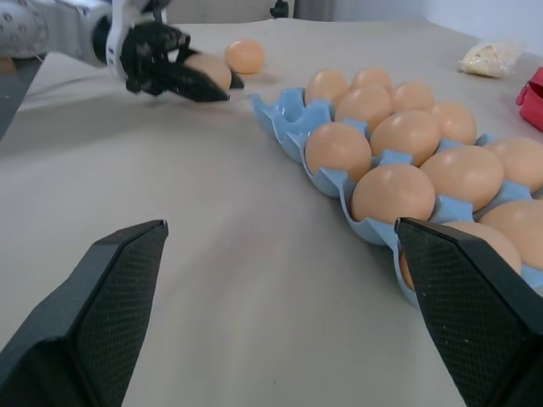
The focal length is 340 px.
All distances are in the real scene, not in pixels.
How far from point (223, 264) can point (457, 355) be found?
4.88 inches

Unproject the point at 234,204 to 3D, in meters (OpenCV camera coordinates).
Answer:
(-0.022, 0.001, 0.220)

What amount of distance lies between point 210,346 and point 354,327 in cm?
6.4

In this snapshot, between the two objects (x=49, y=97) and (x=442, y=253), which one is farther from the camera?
(x=49, y=97)

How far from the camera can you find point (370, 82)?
30.9 cm

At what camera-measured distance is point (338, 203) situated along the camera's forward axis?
0.227 m

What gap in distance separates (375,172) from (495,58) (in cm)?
41.7

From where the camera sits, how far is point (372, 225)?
168 mm

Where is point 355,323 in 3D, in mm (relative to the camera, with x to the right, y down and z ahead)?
(40, 55, 153)

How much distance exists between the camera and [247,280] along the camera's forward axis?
0.560 feet

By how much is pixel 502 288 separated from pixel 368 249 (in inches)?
5.17

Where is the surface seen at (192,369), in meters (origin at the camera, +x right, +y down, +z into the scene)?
(-0.030, 0.067, 0.133)

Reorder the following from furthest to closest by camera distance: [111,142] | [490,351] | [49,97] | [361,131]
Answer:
[49,97]
[111,142]
[361,131]
[490,351]

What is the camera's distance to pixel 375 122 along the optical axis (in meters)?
0.250

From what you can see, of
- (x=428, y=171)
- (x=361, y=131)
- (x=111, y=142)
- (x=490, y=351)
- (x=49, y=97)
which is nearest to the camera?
(x=490, y=351)

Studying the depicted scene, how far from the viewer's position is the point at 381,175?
0.180m

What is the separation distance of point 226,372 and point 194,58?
27.9 cm

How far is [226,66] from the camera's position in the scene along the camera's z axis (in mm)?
329

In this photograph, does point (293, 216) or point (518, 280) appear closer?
point (518, 280)

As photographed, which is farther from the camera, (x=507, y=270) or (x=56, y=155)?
(x=56, y=155)

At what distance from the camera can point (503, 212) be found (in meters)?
0.170

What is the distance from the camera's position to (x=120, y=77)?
310mm

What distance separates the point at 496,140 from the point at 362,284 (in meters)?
0.142
